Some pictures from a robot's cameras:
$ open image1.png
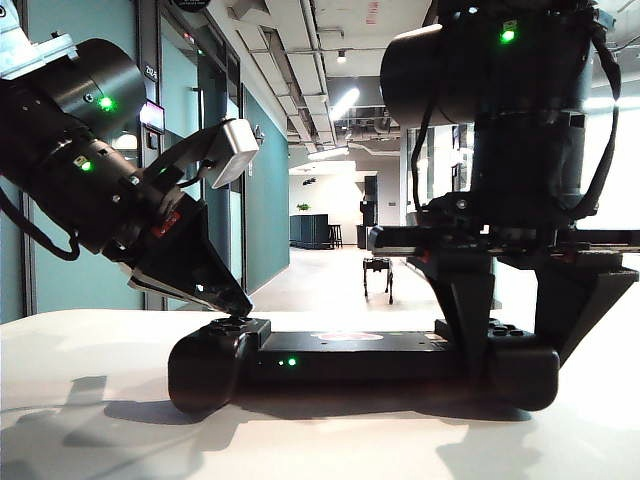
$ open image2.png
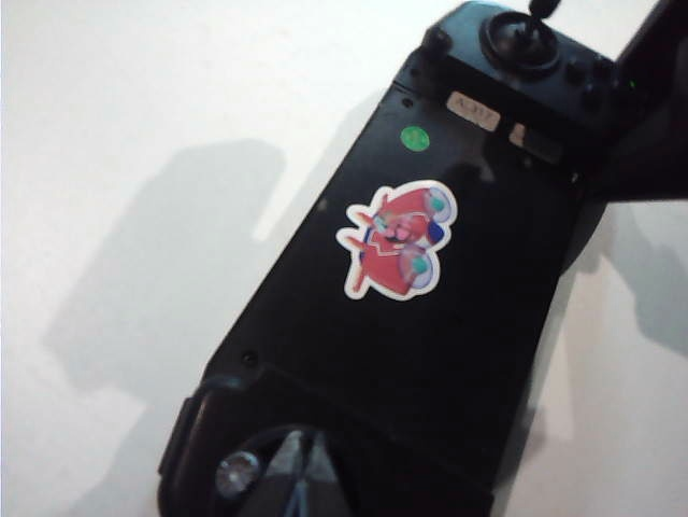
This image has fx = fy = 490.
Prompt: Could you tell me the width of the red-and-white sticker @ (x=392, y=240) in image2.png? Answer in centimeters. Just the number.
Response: 3.6

